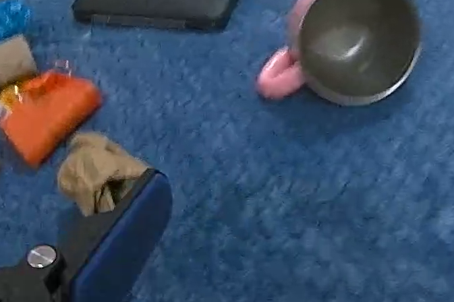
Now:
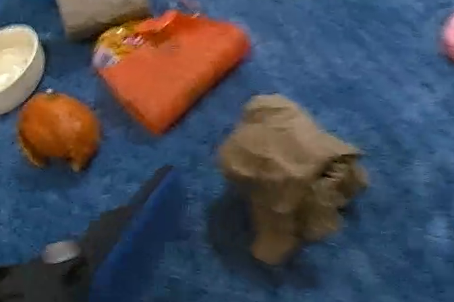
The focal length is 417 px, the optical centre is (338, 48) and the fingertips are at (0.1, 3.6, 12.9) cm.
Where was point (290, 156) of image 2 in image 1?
[88, 174]
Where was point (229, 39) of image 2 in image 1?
[84, 92]
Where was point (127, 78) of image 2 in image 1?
[15, 126]
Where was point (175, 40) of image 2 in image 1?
[48, 95]
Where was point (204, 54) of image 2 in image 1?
[66, 105]
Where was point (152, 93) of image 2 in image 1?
[29, 136]
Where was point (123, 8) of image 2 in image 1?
[16, 71]
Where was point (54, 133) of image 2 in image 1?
out of view
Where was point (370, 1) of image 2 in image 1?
[208, 50]
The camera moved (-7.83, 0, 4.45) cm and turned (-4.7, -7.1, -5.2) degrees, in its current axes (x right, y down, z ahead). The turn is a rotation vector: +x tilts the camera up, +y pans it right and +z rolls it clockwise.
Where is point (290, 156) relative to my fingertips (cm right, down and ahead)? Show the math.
Match in image 1: (88, 174)
Lens distortion: too large to triangulate
Estimated depth ~ 12.5 cm
Right of the camera ~ -1.5 cm
Down from the camera ~ 3.4 cm
From the fingertips = (right, down, depth) - fingertips = (-1.5, 3.4, 12.5) - (0.1, 3.6, 12.9) = (-1.6, -0.2, -0.4) cm
Between the fingers? yes
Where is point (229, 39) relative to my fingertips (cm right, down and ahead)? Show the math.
Match in image 1: (84, 92)
Lens distortion: too large to triangulate
Estimated depth ~ 20.1 cm
Right of the camera = (x - centre x) * depth / focal length = (229 - 338) * 20.1 / 417 = -5.3 cm
Down from the camera = (y - centre y) * depth / focal length = (39 - 48) * 20.1 / 417 = -0.4 cm
From the fingertips = (right, down, depth) - fingertips = (-5.3, -0.4, 20.1) - (0.1, 3.6, 12.9) = (-5.4, -4.0, 7.2) cm
Between the fingers? no
